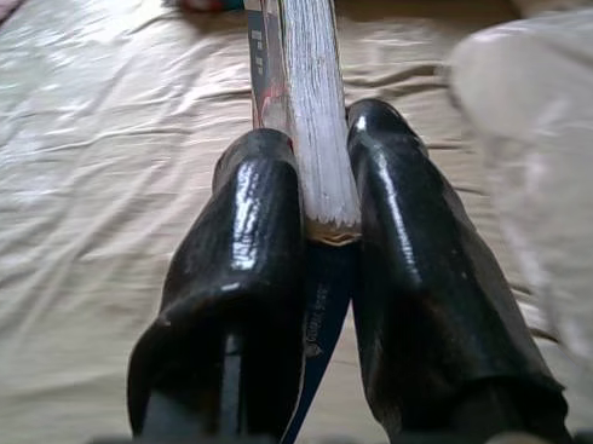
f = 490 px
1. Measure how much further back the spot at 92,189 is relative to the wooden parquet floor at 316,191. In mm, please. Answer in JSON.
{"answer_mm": null}
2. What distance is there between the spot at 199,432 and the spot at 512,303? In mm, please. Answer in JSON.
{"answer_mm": 50}
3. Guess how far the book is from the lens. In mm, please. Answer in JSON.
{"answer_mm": 95}
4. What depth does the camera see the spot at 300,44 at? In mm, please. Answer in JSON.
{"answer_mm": 101}
